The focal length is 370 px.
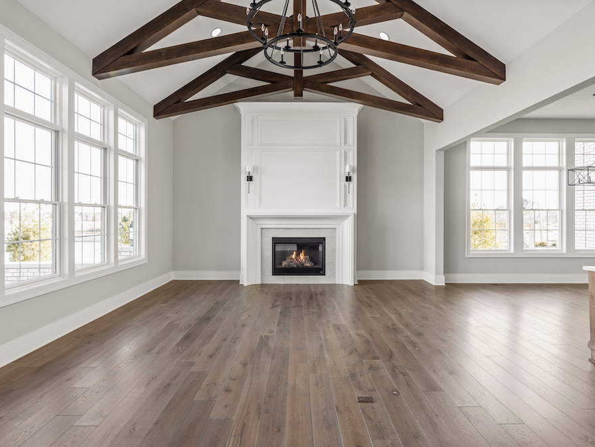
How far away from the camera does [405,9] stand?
415cm

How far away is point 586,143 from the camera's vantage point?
718 cm

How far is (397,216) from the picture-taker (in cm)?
718

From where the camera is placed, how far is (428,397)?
2.48 meters

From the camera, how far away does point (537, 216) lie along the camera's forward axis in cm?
713

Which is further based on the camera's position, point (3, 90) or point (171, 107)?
point (171, 107)

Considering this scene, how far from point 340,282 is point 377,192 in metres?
1.86

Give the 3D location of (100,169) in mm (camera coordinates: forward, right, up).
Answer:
(4773, -2527, 687)

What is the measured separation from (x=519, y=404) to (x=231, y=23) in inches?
206

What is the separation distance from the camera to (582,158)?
7192 millimetres

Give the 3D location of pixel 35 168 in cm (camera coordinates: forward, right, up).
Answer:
(355, -251, 52)

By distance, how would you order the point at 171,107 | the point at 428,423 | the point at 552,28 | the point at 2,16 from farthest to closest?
the point at 171,107
the point at 552,28
the point at 2,16
the point at 428,423

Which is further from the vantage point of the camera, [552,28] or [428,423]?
[552,28]

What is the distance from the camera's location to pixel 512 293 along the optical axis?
598 cm

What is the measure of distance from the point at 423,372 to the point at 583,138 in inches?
265

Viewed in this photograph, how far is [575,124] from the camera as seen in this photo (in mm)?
7073

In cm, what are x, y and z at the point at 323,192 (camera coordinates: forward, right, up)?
(662, 46, 55)

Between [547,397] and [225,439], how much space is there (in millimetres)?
2089

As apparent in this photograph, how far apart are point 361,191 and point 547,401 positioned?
5.04 meters

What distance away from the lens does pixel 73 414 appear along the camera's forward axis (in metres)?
2.23

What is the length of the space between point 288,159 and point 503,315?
4.06 m

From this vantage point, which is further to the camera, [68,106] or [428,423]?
[68,106]

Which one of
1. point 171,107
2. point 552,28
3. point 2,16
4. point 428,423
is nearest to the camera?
point 428,423
